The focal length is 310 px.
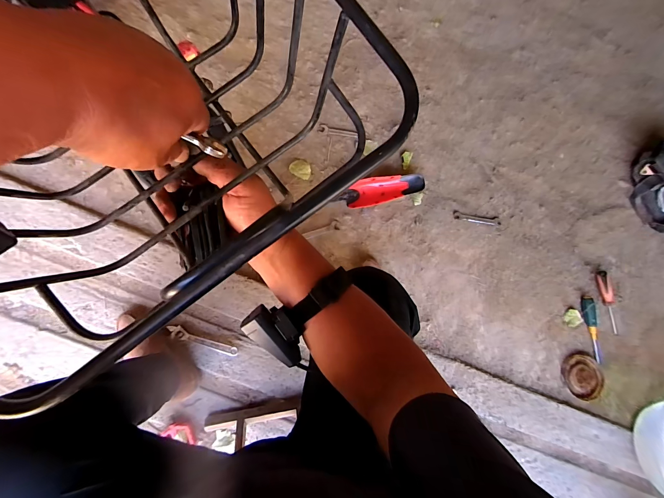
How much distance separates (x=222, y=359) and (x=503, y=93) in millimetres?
1179

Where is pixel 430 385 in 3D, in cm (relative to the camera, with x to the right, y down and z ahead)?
(9.3, 13.0, 29.3)

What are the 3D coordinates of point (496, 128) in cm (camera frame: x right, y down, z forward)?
(53.1, -39.0, 99.4)

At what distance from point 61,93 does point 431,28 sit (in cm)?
117.9

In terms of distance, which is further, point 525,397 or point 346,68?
point 346,68

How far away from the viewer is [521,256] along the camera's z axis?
923 millimetres

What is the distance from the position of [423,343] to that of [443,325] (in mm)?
80

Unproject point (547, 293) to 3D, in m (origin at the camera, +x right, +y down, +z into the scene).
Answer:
(0.628, 0.130, 0.896)

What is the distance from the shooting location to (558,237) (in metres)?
0.940

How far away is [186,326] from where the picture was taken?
0.790 metres

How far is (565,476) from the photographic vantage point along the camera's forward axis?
809 millimetres

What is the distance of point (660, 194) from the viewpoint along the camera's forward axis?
2.970 ft

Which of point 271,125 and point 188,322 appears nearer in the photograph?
point 188,322

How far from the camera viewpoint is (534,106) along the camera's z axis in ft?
3.349

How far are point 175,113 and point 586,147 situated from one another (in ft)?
4.158

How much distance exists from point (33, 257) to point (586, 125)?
5.513 feet

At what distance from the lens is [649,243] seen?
0.894 m

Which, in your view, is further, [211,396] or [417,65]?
[417,65]

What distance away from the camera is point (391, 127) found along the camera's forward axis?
0.884 metres

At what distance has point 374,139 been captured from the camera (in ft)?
2.950

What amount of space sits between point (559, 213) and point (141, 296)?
124.3cm
